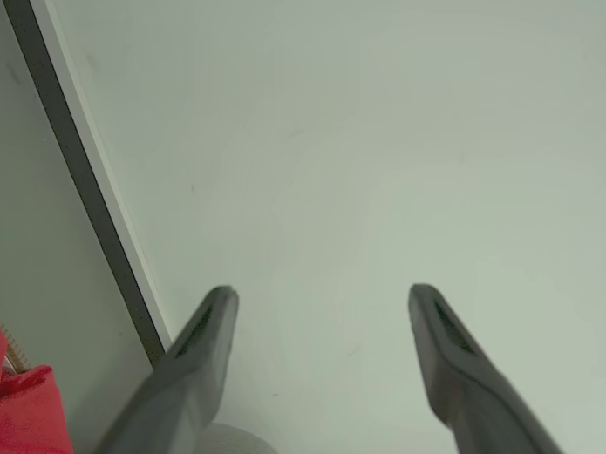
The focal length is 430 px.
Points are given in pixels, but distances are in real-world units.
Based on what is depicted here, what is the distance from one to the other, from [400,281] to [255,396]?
434 mm

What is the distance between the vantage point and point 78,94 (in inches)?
25.40

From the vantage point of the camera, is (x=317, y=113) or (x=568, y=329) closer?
(x=317, y=113)

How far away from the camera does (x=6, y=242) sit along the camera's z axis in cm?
58.1

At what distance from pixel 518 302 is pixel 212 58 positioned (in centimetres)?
62.5

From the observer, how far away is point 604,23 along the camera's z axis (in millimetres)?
523

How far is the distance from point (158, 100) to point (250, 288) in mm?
347

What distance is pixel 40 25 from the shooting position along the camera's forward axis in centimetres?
60.3

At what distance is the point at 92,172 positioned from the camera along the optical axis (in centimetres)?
69.9

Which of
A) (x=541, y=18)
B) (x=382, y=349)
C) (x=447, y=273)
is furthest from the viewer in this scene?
(x=382, y=349)

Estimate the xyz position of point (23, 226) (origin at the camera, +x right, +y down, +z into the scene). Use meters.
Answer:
(-0.398, -0.001, 0.612)

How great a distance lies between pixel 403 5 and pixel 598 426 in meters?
0.891

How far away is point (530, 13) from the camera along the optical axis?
1.739 ft

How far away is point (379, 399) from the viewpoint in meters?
0.866

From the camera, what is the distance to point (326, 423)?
925 mm

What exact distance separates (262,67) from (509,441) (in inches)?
23.67

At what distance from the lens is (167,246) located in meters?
0.759

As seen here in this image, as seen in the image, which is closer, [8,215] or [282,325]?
[8,215]

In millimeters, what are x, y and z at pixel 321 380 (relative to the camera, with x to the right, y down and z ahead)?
(39, 321, 864)

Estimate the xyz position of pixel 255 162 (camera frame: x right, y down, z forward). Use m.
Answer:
(-0.072, -0.098, 0.665)

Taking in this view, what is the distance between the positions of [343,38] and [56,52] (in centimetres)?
40.3

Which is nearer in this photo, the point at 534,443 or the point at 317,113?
the point at 534,443

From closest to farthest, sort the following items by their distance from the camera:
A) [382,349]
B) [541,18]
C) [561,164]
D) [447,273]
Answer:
1. [541,18]
2. [561,164]
3. [447,273]
4. [382,349]
